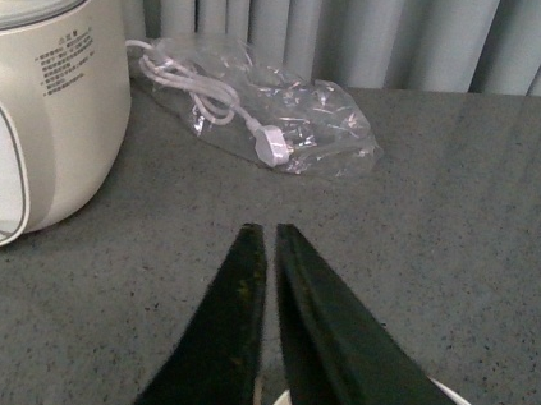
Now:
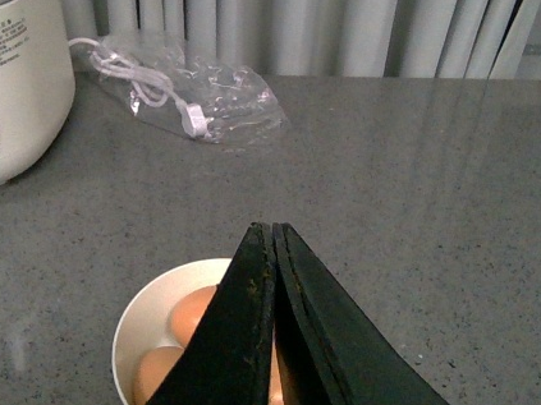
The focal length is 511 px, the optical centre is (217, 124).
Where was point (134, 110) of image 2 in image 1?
[198, 129]
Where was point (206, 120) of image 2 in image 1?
[289, 148]
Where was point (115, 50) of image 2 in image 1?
[171, 55]
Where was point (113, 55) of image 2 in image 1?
[168, 61]
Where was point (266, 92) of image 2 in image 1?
[356, 114]
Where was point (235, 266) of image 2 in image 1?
on the gripper
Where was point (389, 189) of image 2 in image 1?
[515, 242]
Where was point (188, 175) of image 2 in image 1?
[272, 217]
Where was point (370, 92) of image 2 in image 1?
[460, 112]
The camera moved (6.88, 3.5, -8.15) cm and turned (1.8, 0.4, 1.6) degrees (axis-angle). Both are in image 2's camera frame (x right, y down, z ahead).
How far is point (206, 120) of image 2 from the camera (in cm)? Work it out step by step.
Match in image 1: (289, 148)
Lens distortion: small
Corrected for the turn = (289, 148) rotated by (-1.8, -0.4, -1.6) degrees = (286, 162)
Disparity in x = 286 − 206 = 80 px
Pixels from centre = 286 − 217 = 69 px
Depth = (focal length × move right − pixels from centre × move ahead) / disparity = (511 × 6.88 − 69 × (-8.15)) / 80 = (3515.68 − (-562.35)) / 80 = 4078.03 / 80 = 51.0 cm
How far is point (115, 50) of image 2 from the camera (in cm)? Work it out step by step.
Match in image 1: (171, 55)
Lens distortion: small
Corrected for the turn = (171, 55) rotated by (-1.8, -0.4, -1.6) degrees = (166, 73)
Disparity in x = 166 − 115 = 51 px
Pixels from centre = 166 − 217 = -51 px
Depth = (focal length × move right − pixels from centre × move ahead) / disparity = (511 × 6.88 − (-51) × (-8.15)) / 51 = (3515.68 − 415.65) / 51 = 3100.03 / 51 = 60.8 cm
